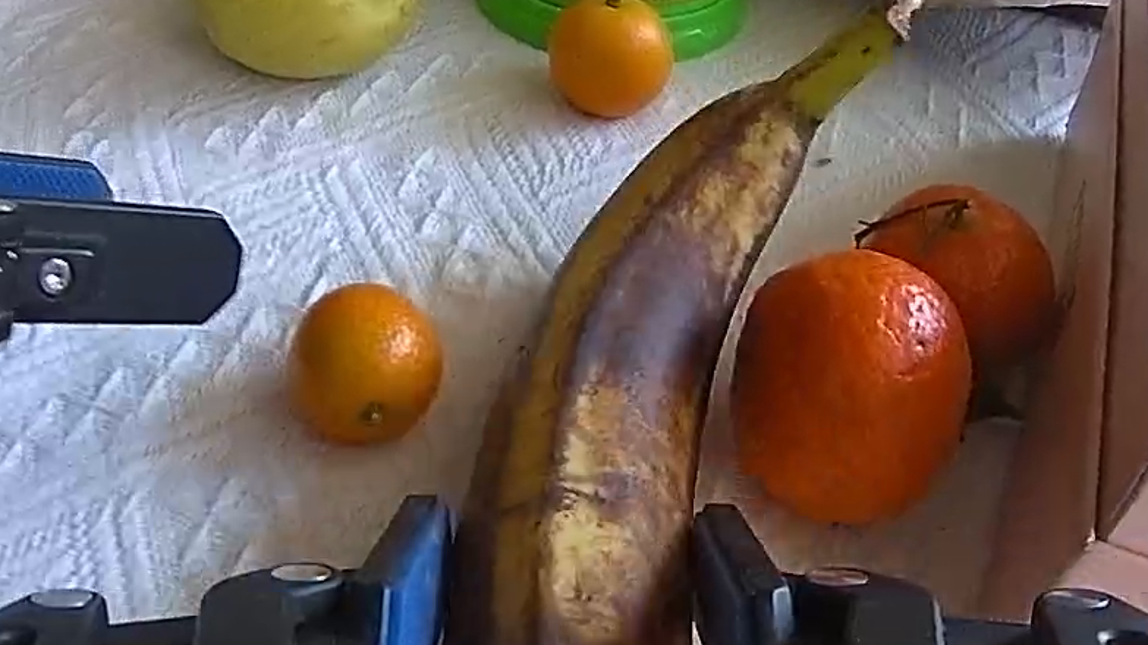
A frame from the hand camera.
### From the camera's view, which of right or left makes the statement 'the small orange at [364, 361] lies to the ___ of the brown-spotted banana' untrue?
right

### If a sideways scanning beam hits the brown-spotted banana after the small orange at [364, 361], is it travelling toward the left or right?
right

### To drag the pink box at [1126, 307] toward the middle of the image, which side of it do you hold, left or right?
left

